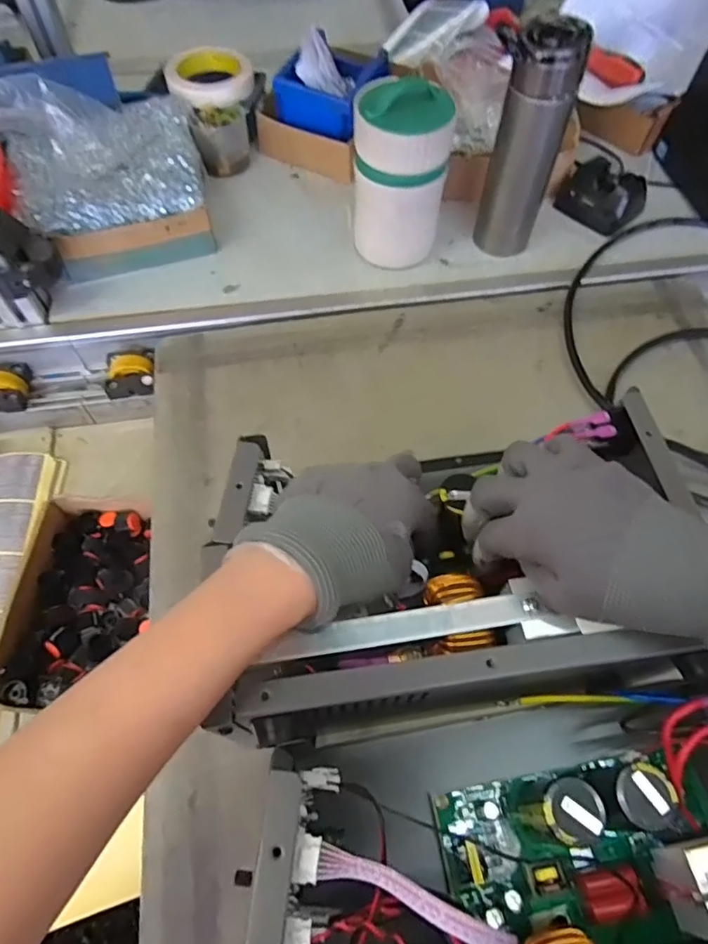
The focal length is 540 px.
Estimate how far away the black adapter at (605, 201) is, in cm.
65.6
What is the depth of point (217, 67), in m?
0.67
